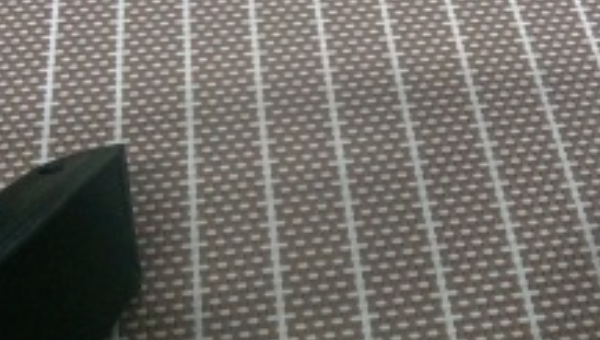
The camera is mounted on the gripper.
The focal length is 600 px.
### What's the camera's distance to the point at (175,194)? Tell me briefly.
Estimated at 104 millimeters.

### I'd like the distance from the camera to the point at (15,48). Answer in a sentence.
It's 120 millimeters away.

### From the camera's point of view, is the point at (327,67) more than 280 millimeters away?
Nope.

### What distance is there between the point at (26,76) and the point at (15,48)? Tell me briefly.
Estimated: 7 millimeters.

### Is the point at (584,98) in excess of 50 millimeters from the lens?
Yep.

### Determine whether the point at (335,263) is located at a distance greater than 200 millimeters from the camera.
Nope.

### Can you estimate how far the point at (327,67) is from the point at (324,156)? Tell me briefly.
About 18 millimeters apart.

### In this picture, how far from the camera is the point at (324,156)? Answer in a sentence.
It's 104 millimeters away.

